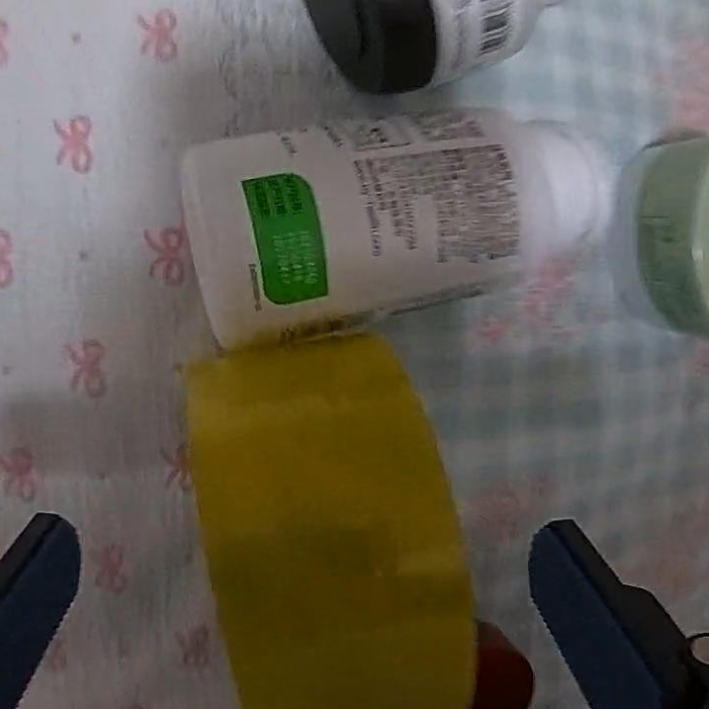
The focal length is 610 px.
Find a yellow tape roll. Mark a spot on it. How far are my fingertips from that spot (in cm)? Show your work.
Where the fingertips would meet: pixel (304, 531), depth: about 13.1 cm
Yellow tape roll: pixel (331, 528), depth: about 9.3 cm
Ahead = object depth - fingertip depth = 9.3 - 13.1 = -3.8 cm
Right of the fingertips: about 0.4 cm
Down from the fingertips: about -1.1 cm
Total distance = sqrt(ahead^2 + right^2 + down^2) = sqrt((-3.8)^2 + 0.4^2 + (-1.1)^2) = 4.0 cm
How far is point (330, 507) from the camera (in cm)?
9.4
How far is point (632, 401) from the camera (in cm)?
18.3
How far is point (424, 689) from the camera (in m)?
0.09
